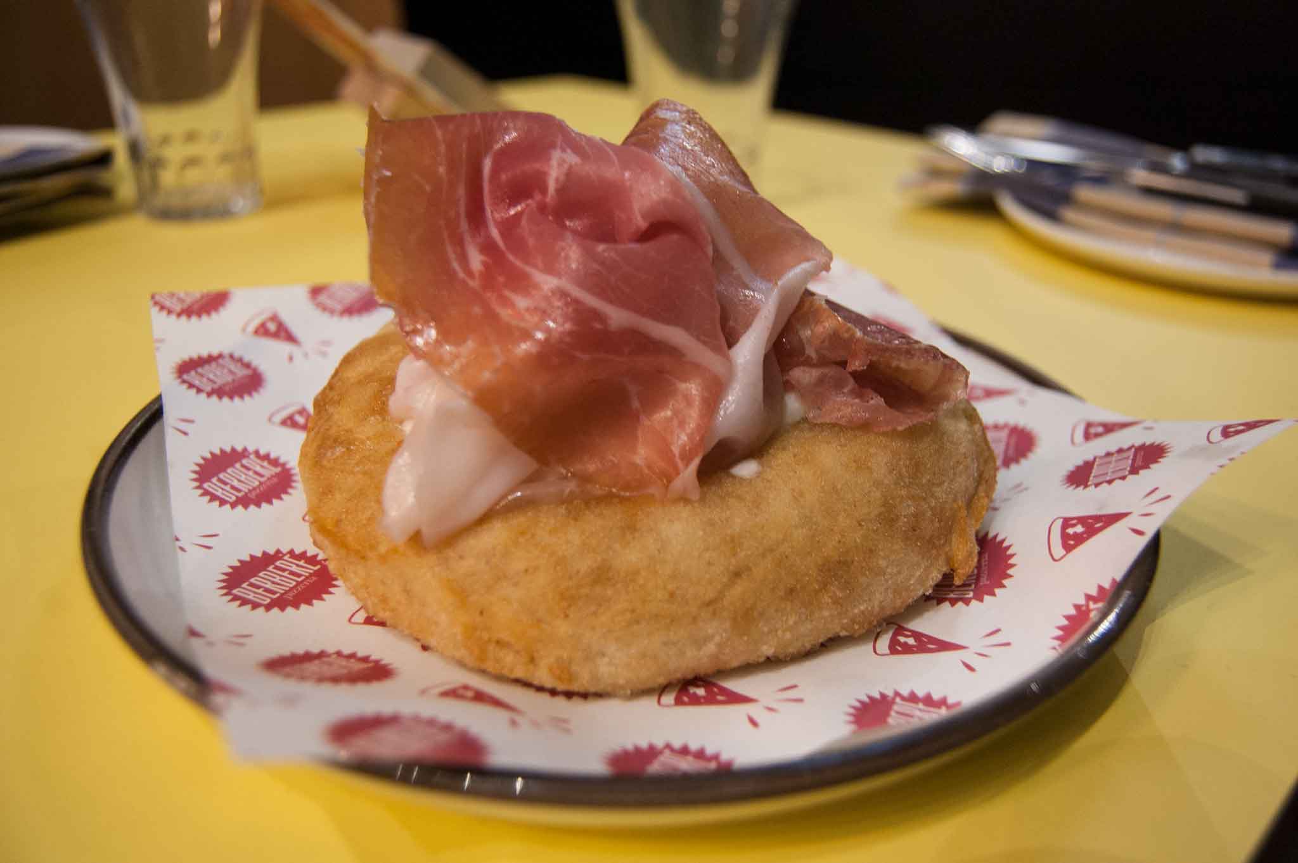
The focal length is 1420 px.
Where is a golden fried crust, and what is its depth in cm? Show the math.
Position in the image: (648, 550)
Edges: (321, 545), (975, 545)
Size in pixels = 975 - 321 = 654 px
Physical size ≈ 12.4 cm
Depth = focal length · physical size / size in pixels = 1420 · 12.4 / 654 = 26.9 cm
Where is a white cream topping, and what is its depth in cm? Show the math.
Position in the image: (444, 459)
Edges: (431, 366), (449, 533)
Size in pixels = √((449 - 431)² + (533 - 366)²) = 168 px
Physical size ≈ 3.2 cm
Depth = focal length · physical size / size in pixels = 1420 · 3.2 / 168 = 27.0 cm
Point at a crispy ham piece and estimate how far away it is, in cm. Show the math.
Position in the image: (604, 314)
Edges: (375, 278), (962, 371)
Size in pixels = √((962 - 375)² + (371 - 278)²) = 594 px
Physical size ≈ 11.6 cm
Depth = focal length · physical size / size in pixels = 1420 · 11.6 / 594 = 27.7 cm
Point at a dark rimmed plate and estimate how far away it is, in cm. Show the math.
Position in the image: (549, 794)
Edges: (97, 592), (1032, 709)
Size in pixels = √((1032 - 97)² + (709 - 592)²) = 942 px
Physical size ≈ 15.4 cm
Depth = focal length · physical size / size in pixels = 1420 · 15.4 / 942 = 23.2 cm
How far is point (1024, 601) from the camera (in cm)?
28.6
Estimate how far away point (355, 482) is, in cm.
28.0
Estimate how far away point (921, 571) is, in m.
0.287
